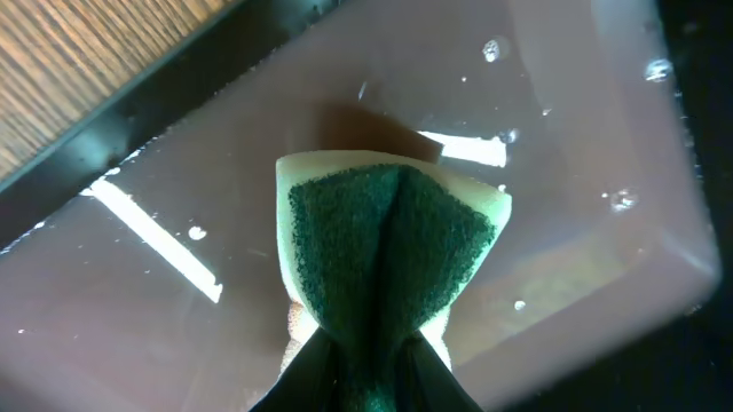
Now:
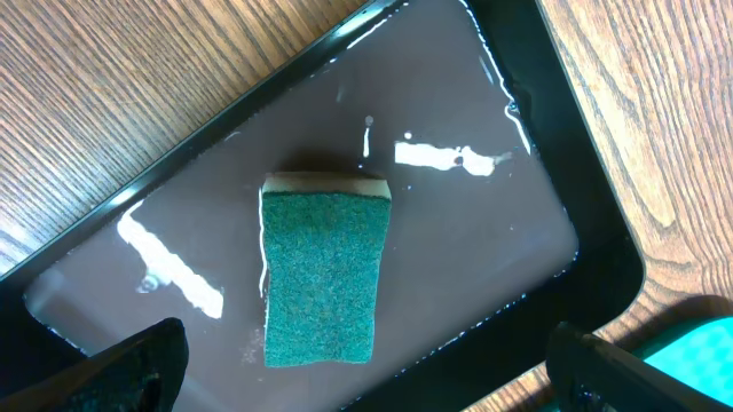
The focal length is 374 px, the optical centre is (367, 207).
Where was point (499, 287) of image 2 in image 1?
[596, 332]
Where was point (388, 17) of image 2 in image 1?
out of view
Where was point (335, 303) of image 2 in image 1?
hidden
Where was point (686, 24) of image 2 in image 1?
out of view
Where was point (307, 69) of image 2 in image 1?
out of view
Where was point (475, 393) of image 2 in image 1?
out of view
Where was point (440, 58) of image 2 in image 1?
out of view
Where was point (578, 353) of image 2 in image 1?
on the gripper
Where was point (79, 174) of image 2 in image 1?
out of view
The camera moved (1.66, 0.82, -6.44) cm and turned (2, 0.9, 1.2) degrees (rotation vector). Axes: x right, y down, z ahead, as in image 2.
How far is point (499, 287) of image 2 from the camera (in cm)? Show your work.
Same point in image 1: (596, 332)
Lens distortion: small
With the camera's turn undone = (596, 332) rotated by (-2, -0.9, -1.2) degrees = (593, 341)
Parallax in x = 593 − 499 = 94 px
Pixels from centre = 593 − 367 = 226 px
Depth = (focal length × move right − pixels from centre × move ahead) ÷ parallax = (374 × 1.66 − 226 × (-6.44)) ÷ 94 = (620.84 − (-1455.44)) ÷ 94 = 2076.28 ÷ 94 = 22.1 cm
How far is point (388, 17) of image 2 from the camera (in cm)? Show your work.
Same point in image 1: out of view, so can't triangulate
Depth by eye ≈ 15.7 cm
